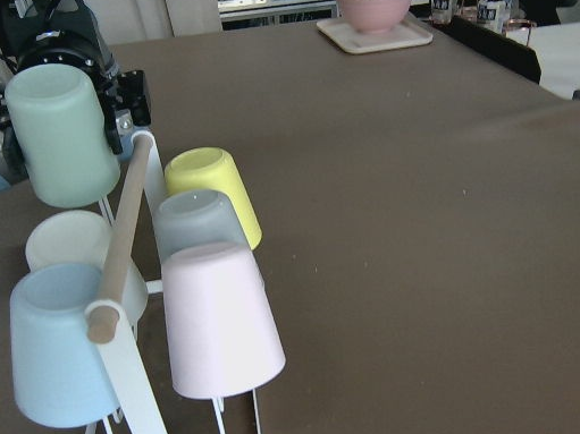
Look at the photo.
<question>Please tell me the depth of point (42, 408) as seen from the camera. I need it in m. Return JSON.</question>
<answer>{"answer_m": 0.29}</answer>
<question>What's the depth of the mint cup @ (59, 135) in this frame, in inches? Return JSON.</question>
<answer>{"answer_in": 15}</answer>
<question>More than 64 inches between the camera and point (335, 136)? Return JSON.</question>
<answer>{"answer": false}</answer>
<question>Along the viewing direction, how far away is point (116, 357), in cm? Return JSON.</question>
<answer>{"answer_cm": 28}</answer>
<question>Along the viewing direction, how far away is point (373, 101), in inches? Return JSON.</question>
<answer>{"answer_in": 37}</answer>
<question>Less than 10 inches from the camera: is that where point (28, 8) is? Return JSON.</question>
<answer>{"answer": false}</answer>
